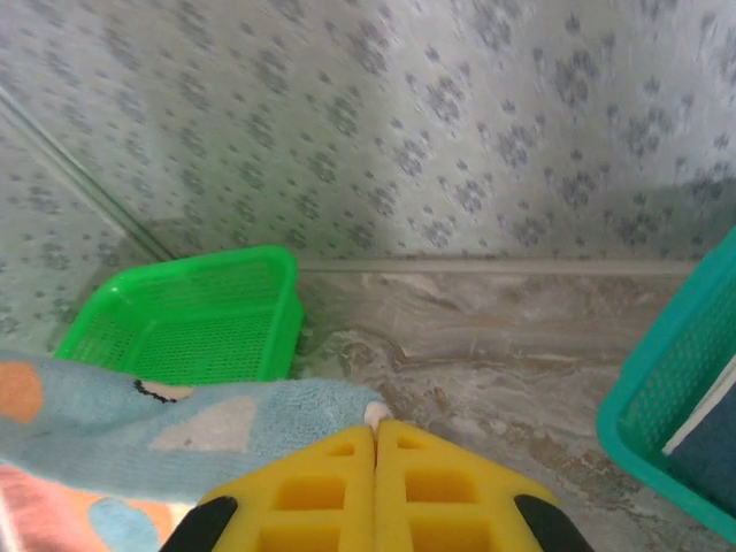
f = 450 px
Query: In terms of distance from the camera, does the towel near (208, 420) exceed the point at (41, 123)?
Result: No.
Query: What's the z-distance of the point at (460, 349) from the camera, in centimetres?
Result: 52.3 centimetres.
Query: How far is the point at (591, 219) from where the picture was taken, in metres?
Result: 0.501 metres from the camera.
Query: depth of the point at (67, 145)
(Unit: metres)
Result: 0.685 metres, roughly.
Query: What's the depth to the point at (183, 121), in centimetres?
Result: I'd say 56.8 centimetres.
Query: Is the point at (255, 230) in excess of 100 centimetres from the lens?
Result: No.
